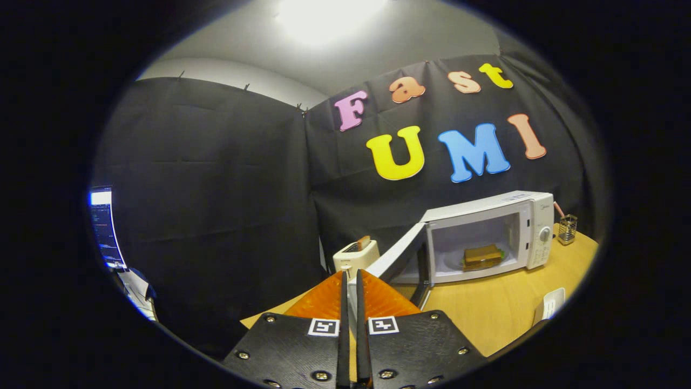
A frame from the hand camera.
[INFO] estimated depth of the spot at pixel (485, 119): 61.2 centimetres
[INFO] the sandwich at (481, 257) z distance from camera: 37.5 centimetres
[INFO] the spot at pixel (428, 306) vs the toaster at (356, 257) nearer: the spot at pixel (428, 306)
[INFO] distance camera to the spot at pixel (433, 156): 79.4 centimetres
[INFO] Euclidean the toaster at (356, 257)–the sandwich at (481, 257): 38.5 centimetres
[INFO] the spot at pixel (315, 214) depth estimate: 111.3 centimetres
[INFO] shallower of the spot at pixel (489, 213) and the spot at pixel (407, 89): the spot at pixel (489, 213)
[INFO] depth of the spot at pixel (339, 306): 8.7 centimetres
